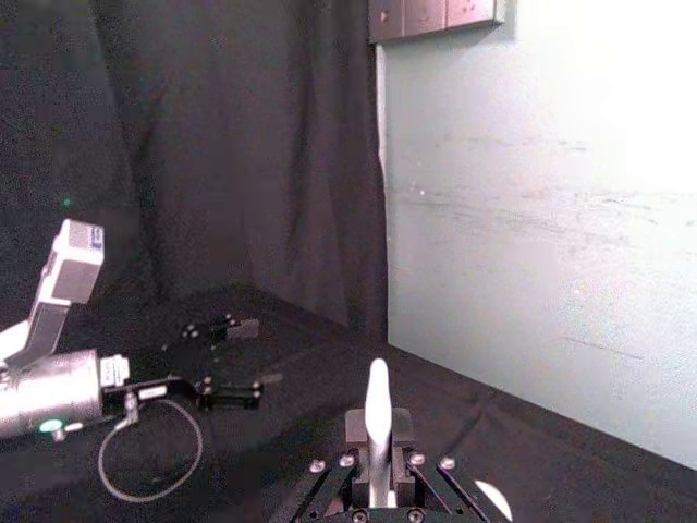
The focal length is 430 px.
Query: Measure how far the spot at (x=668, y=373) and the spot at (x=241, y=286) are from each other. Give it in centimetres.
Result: 78
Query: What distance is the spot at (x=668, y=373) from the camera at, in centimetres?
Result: 67
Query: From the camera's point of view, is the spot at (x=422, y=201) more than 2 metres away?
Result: no
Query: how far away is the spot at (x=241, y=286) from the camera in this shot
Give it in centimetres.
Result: 92
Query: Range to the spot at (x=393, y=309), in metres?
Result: 1.04
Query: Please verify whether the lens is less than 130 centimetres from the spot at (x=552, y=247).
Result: yes
